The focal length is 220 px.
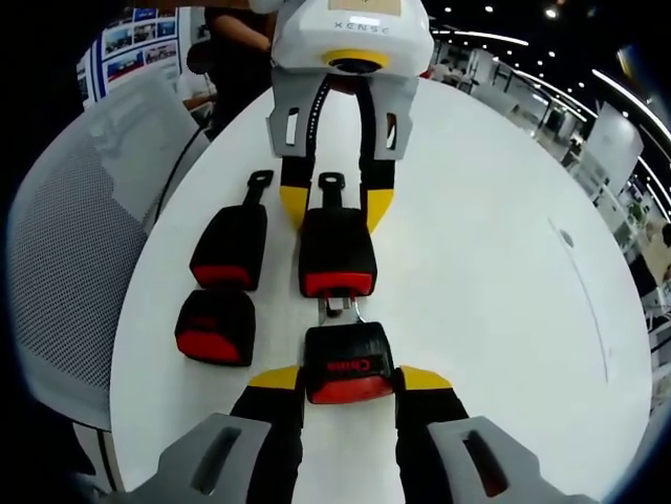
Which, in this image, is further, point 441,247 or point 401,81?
point 441,247

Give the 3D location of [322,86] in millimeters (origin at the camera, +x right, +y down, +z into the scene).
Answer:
(-14, -116, 115)

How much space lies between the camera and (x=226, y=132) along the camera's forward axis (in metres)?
0.330

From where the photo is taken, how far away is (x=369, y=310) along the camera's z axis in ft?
0.526

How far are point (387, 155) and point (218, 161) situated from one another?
0.840 feet

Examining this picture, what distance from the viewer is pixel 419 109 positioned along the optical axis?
0.481 m

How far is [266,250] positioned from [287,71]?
5.59 inches

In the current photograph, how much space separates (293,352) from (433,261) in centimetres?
14.0

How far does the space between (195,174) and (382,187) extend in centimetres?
26.3

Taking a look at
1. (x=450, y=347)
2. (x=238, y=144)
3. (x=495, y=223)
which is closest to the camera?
(x=450, y=347)

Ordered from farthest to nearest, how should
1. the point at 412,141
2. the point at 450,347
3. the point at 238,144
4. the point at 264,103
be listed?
the point at 264,103 → the point at 412,141 → the point at 238,144 → the point at 450,347

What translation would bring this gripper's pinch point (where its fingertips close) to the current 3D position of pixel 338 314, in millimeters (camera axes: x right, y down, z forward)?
(-7, -23, 29)

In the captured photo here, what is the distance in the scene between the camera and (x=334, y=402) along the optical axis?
0.351 feet

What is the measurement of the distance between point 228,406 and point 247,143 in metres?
0.352

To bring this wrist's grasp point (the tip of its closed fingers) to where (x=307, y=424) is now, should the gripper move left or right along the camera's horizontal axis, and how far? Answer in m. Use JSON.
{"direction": "left", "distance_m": 0.026}

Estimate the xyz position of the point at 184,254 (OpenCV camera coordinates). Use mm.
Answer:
(-153, -5, 175)

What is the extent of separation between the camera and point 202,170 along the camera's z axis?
0.835 feet

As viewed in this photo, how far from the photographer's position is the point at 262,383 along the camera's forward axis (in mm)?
82

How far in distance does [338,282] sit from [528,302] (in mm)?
202

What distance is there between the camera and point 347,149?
0.294 m

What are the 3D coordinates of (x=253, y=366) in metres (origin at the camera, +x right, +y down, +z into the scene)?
(-0.061, 0.072, 0.130)

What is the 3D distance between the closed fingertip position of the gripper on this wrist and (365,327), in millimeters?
24

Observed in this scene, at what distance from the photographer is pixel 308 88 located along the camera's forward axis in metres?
0.111

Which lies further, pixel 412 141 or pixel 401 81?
pixel 412 141

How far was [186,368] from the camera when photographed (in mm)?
120

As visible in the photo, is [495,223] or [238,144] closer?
[495,223]

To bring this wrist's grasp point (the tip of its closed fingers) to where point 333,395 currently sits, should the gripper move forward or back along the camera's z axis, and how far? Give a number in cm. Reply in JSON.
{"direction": "back", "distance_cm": 2.0}
